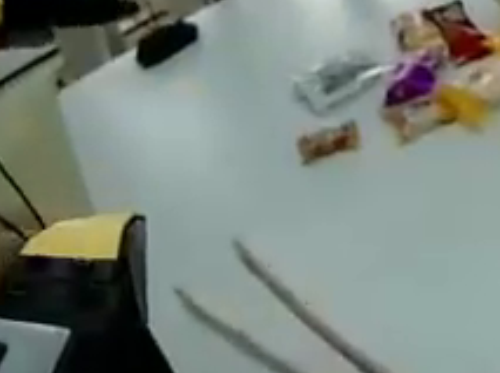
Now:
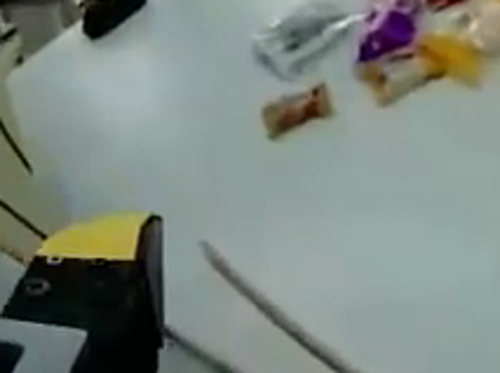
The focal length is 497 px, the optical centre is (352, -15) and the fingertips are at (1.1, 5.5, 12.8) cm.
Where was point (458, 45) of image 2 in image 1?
[469, 97]
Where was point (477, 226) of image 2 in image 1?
[478, 253]
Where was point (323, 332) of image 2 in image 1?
[326, 315]
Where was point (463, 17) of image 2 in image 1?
[476, 73]
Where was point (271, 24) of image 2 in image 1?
[311, 68]
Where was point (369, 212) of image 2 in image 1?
[381, 229]
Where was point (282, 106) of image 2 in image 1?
[316, 139]
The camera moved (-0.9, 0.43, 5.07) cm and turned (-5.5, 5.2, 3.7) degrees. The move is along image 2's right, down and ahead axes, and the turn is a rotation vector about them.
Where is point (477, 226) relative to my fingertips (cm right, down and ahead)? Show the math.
In image 1: (478, 253)
Lens distortion: too large to triangulate
Estimated depth: about 18.6 cm
Right of the camera: about 5.2 cm
Down from the camera: about 10.1 cm
Offset = (right, down, depth) - fingertips = (5.2, 10.1, 18.6) - (1.1, 5.5, 12.8) = (4.1, 4.6, 5.8) cm
Between the fingers? no
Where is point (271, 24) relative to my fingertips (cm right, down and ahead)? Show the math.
In image 1: (311, 68)
Lens distortion: small
With the camera's turn undone = (311, 68) rotated by (5.5, -5.2, -3.7) degrees = (270, 24)
Shift in x = 270 - 271 = -1 px, too small to triangulate
Estimated depth: about 38.1 cm
Right of the camera = (x - centre x) * depth / focal length = (271 - 352) * 38.1 / 497 = -6.2 cm
Down from the camera = (y - centre y) * depth / focal length = (24 - (-15)) * 38.1 / 497 = 3.0 cm
Offset = (right, down, depth) - fingertips = (-6.2, 3.0, 38.1) - (1.1, 5.5, 12.8) = (-7.3, -2.5, 25.3) cm
Between the fingers? no
